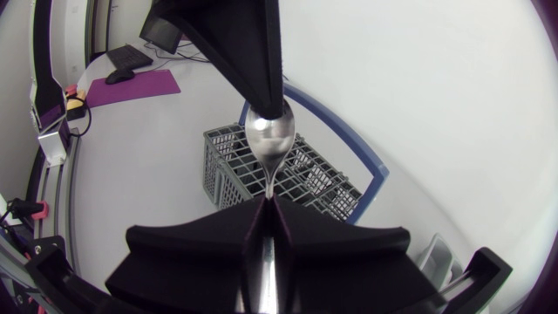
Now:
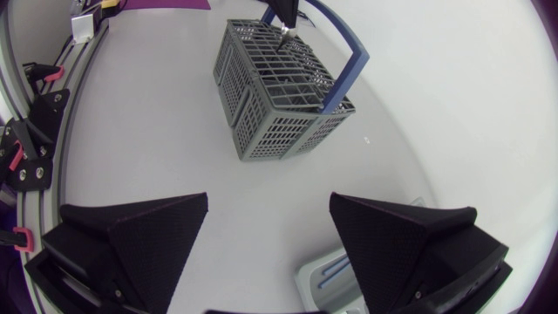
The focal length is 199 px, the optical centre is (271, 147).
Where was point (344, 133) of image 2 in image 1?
hidden
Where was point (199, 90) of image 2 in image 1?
[196, 210]
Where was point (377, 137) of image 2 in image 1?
[381, 187]
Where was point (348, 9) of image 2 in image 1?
[316, 53]
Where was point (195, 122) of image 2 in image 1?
hidden
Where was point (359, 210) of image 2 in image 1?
on the gripper
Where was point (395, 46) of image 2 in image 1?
[374, 82]
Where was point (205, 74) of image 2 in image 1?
[197, 187]
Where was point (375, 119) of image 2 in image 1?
hidden
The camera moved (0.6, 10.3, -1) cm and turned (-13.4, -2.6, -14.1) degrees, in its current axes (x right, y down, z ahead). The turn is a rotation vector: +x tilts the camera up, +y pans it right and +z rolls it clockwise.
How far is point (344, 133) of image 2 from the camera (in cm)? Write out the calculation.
Same point in image 1: hidden, so can't triangulate
Depth ≈ 43.8 cm
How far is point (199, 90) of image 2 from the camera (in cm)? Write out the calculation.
Same point in image 1: (196, 210)
Lens distortion: too large to triangulate
Depth ≈ 33.0 cm
